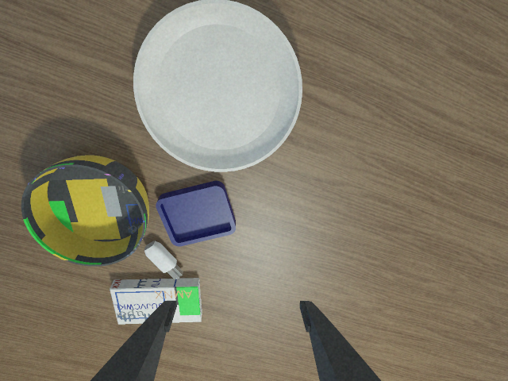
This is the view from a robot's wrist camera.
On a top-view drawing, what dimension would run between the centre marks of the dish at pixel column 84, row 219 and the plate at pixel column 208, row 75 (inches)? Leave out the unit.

6.4

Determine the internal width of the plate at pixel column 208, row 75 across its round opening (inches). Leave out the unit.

5.2

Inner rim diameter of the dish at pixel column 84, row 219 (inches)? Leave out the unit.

4.1

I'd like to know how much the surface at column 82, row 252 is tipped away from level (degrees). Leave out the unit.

84

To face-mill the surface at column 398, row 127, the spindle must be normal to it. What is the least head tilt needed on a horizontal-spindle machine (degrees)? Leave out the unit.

90

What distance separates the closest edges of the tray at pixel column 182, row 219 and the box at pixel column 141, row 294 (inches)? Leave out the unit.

2.1

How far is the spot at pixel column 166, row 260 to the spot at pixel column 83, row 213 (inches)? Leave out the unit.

3.8

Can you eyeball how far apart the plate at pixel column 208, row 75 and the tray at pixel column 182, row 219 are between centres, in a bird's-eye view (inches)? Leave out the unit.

4.9

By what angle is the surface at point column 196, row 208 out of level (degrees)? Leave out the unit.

0

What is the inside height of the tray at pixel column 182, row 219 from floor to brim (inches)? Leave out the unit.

0.3

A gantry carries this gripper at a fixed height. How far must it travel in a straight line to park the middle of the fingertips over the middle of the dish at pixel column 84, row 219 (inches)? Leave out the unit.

5.6

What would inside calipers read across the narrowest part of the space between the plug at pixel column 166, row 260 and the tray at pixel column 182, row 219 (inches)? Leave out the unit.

0.6

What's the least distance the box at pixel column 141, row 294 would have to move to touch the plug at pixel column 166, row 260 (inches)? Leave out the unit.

0.3

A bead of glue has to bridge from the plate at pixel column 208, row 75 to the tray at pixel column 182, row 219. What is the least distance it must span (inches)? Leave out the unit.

0.7

